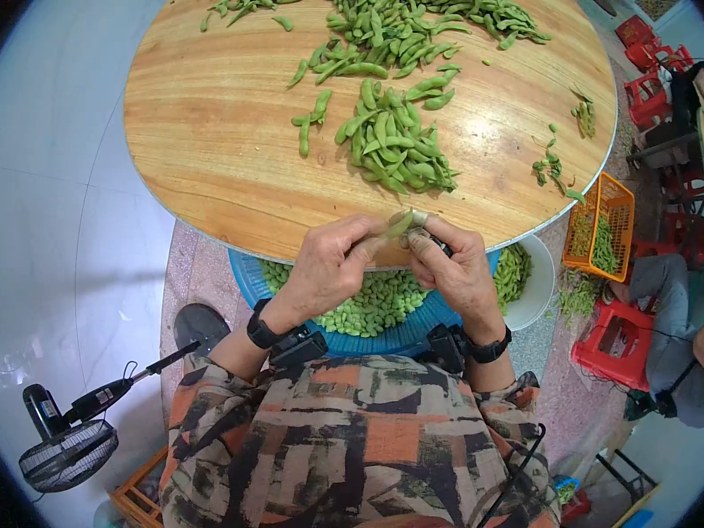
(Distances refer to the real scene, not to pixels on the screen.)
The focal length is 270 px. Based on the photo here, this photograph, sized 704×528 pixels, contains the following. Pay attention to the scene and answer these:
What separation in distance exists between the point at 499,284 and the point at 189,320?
4.690 ft

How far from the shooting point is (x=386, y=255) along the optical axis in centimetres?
33.0

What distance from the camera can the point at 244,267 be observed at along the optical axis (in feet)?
1.32

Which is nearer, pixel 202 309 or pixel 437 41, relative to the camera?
pixel 437 41

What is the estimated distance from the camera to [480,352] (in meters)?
0.28

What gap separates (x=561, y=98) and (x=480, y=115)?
0.612 feet

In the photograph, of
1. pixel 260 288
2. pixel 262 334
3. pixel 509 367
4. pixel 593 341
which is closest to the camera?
pixel 262 334

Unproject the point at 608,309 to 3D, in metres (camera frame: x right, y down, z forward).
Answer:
(1.268, 0.250, 0.868)

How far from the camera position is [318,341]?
11.97 inches

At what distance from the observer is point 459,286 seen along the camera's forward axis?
23.6cm

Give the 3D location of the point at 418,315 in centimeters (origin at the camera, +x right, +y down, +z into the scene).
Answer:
(11.0, 8.7, 43.7)

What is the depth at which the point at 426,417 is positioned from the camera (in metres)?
0.24

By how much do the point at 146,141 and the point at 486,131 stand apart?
0.57m

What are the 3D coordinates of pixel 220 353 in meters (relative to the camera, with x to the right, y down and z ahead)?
(-0.177, 0.120, 0.318)

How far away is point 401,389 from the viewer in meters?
0.28

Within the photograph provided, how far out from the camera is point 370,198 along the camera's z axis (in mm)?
325

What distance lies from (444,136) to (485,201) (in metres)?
0.10

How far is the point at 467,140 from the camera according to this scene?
1.007ft

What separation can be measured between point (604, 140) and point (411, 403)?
53.0 cm

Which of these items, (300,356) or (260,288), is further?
(260,288)

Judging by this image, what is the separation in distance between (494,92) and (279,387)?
49.4cm

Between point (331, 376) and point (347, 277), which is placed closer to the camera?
point (347, 277)

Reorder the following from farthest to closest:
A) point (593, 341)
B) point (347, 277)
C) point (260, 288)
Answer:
1. point (593, 341)
2. point (260, 288)
3. point (347, 277)
